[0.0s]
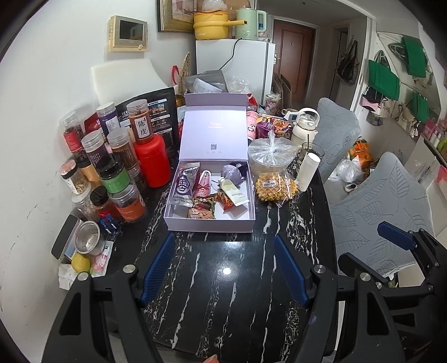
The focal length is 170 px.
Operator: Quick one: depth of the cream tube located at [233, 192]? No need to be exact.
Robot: roughly 459 millimeters
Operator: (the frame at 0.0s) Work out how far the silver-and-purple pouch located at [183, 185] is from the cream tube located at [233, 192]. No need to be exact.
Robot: roughly 133 millimeters
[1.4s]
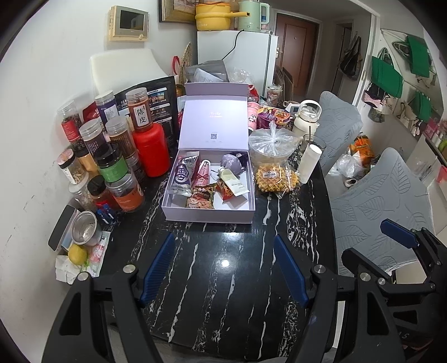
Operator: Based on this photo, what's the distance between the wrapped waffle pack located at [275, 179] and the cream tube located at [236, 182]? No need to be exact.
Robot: roughly 113 millimeters
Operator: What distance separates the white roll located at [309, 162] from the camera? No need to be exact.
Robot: roughly 461 millimeters
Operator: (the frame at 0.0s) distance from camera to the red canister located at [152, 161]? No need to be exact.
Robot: roughly 457 millimeters
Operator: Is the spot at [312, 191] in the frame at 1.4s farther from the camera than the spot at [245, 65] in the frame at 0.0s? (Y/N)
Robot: N
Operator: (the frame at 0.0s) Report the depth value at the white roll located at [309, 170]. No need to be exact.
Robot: roughly 468 millimeters
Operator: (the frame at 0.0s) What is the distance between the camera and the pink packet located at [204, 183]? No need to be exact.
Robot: roughly 526 millimeters
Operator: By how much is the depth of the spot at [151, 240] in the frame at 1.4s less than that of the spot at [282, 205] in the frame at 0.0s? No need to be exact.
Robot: 100 millimeters
